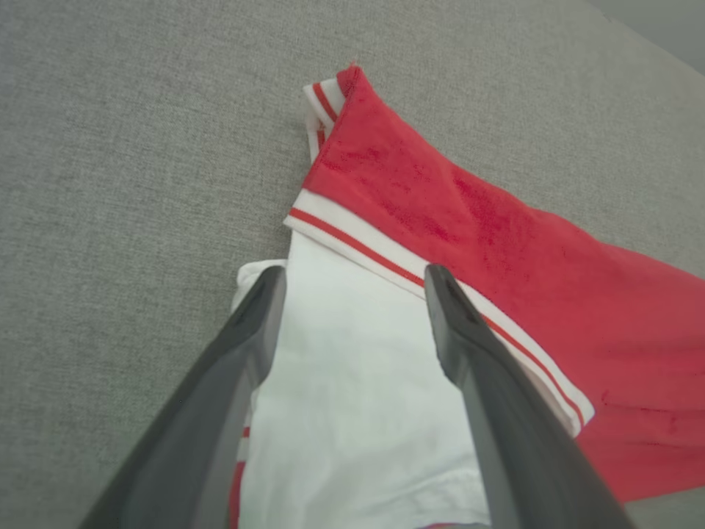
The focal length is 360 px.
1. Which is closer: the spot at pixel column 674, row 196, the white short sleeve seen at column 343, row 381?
the white short sleeve seen at column 343, row 381
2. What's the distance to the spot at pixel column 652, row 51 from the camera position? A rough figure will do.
35 centimetres
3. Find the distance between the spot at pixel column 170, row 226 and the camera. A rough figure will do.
14 centimetres
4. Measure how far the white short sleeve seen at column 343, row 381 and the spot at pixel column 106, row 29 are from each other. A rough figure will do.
19 centimetres
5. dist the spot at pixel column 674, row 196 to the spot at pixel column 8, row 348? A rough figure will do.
40 centimetres
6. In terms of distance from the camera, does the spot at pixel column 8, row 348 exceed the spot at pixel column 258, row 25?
no
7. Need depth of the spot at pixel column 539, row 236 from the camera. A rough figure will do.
19 centimetres
